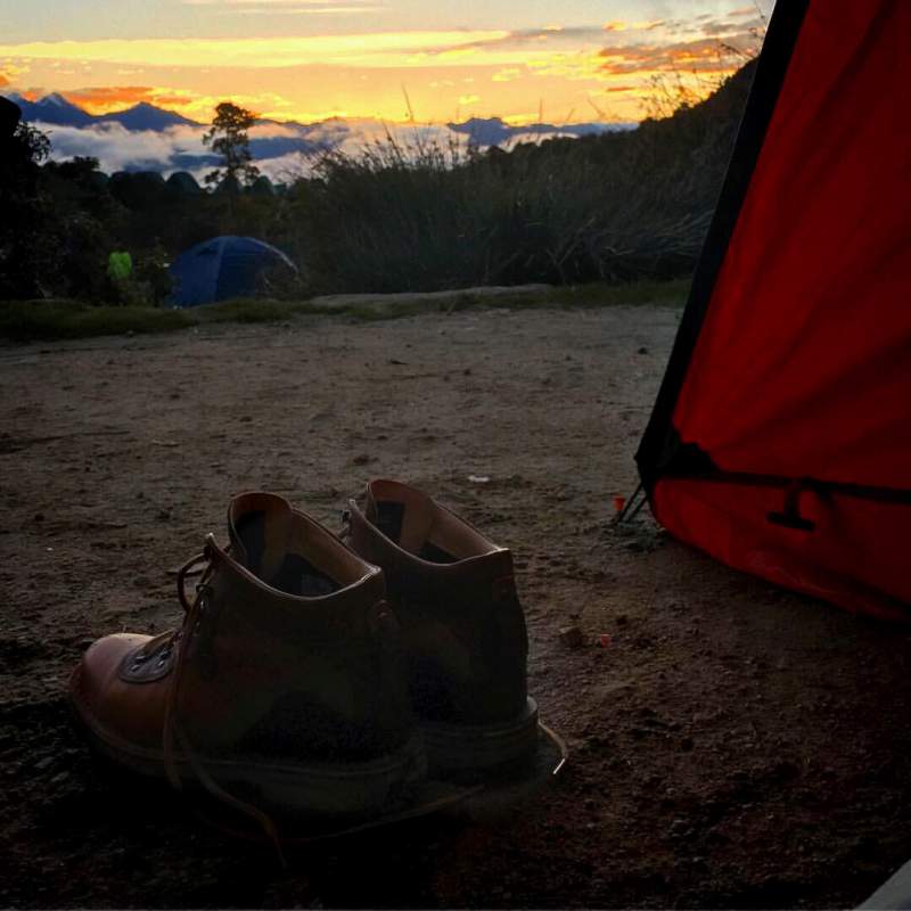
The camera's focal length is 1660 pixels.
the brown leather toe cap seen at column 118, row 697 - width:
0.10 metres
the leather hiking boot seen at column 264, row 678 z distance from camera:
1.22 metres
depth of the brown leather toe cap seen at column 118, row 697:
1.31 metres
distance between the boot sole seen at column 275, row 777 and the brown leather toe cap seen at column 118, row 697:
0.16 metres
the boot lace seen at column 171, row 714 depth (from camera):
1.24 metres
